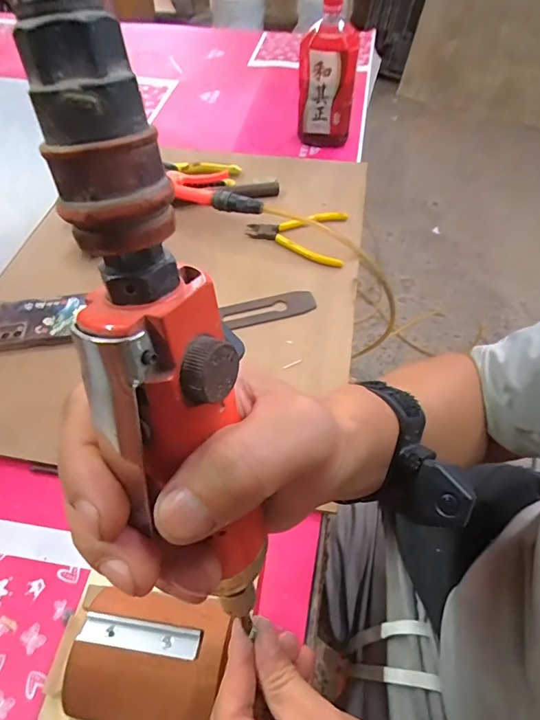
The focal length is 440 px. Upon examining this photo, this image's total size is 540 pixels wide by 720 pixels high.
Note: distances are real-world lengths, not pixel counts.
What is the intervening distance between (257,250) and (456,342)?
3.146ft

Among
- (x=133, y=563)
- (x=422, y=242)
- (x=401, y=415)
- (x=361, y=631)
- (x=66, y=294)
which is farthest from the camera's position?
(x=422, y=242)

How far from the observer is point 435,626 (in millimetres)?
422

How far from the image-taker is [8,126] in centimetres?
71.1

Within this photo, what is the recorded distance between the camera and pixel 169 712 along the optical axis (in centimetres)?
27.8

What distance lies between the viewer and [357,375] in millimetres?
1264

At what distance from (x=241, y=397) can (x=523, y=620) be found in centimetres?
30.8

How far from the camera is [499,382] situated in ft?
1.06

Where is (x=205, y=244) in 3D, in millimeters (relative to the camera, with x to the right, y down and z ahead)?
(-86, -155, 596)

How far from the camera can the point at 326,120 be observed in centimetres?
72.8

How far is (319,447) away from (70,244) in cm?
57.7

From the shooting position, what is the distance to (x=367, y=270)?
139.7 cm

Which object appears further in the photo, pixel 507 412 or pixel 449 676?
pixel 449 676

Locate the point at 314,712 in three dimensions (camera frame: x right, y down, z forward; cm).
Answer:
(2.3, 18.5, 23.3)

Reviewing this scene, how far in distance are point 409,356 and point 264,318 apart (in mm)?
880

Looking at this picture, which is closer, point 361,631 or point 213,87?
point 361,631

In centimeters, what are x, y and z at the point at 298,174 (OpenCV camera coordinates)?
(4.4, -28.4, 67.7)

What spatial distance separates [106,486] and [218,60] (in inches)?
42.40

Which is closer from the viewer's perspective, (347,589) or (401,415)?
(401,415)

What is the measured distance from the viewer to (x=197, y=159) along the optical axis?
706 millimetres

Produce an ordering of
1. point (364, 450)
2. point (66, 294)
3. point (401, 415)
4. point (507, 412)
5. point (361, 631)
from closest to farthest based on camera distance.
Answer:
point (364, 450) < point (401, 415) < point (507, 412) < point (361, 631) < point (66, 294)

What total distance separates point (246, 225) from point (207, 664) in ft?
1.71

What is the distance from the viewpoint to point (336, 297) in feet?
1.83
